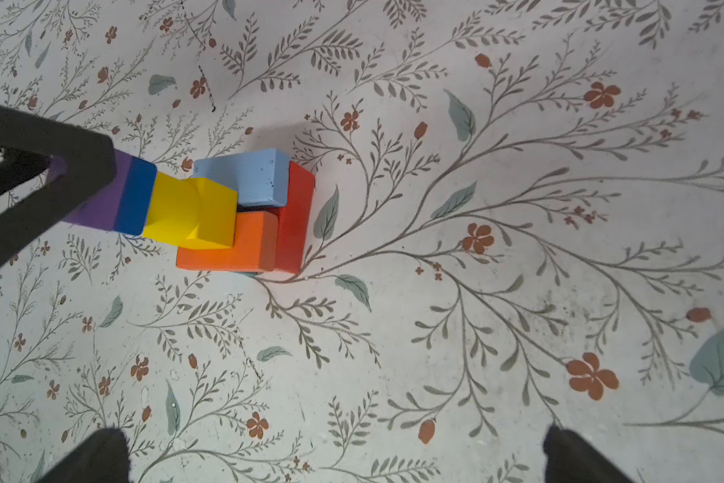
Q: To protect a centred gripper from the light blue brick at (248, 172), on which side should a bumper pad go, right or left?
A: Left.
Q: Suppose the light blue brick at (248, 172) was the goal and the gripper had been traveling to the right as the camera sees it. Has it overshot or stopped short?
A: Overshot.
Q: If x were measured leftward from the right edge, which of the yellow block at (192, 212) and the image centre would have the higher x, the centre or the object?
A: The object.
